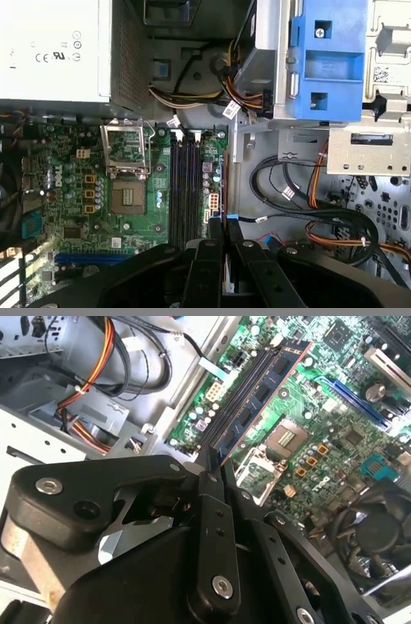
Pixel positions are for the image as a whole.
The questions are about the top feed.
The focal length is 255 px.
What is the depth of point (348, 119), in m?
0.16
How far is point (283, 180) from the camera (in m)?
0.33
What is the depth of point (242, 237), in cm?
13.4
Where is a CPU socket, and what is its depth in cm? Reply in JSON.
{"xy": [128, 192], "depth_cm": 30.9}
